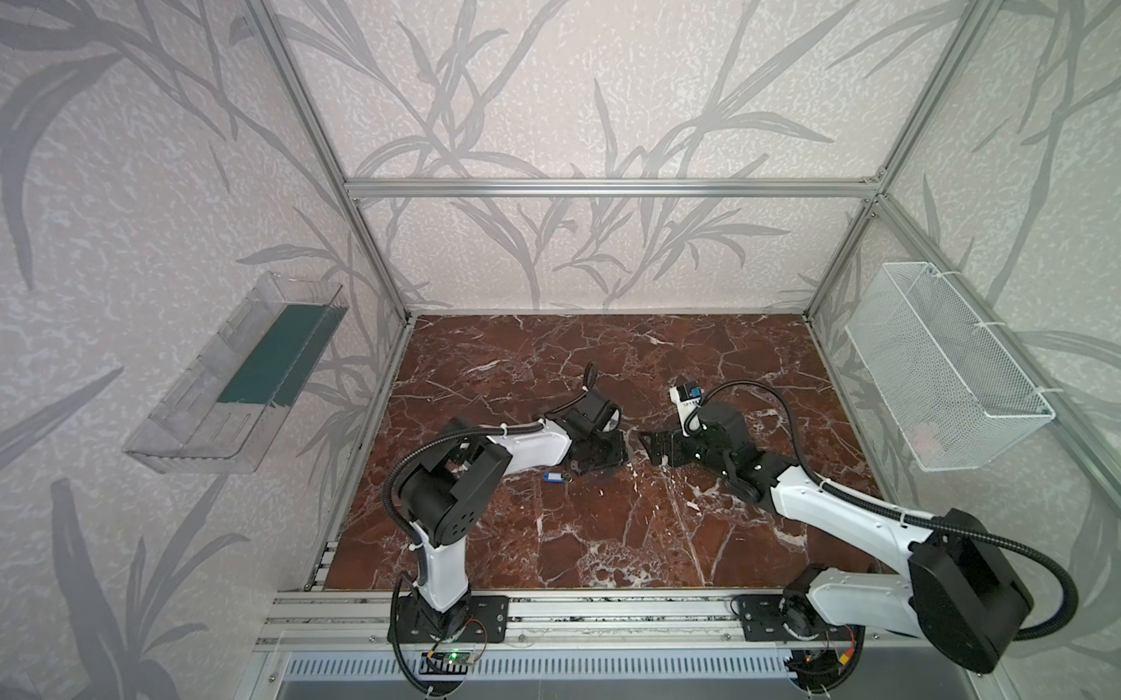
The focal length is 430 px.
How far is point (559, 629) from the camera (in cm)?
74.5
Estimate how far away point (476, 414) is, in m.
1.03
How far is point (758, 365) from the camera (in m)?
1.12
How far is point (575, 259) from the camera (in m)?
1.15
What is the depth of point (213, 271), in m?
0.66
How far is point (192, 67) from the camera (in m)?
0.62
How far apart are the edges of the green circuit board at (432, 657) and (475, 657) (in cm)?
7.7
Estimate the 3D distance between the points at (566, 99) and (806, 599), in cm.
97.2
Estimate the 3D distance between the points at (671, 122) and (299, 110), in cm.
72.7
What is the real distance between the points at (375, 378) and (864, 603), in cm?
112.8
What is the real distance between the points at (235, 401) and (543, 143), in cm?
73.1
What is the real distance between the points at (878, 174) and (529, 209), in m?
0.80
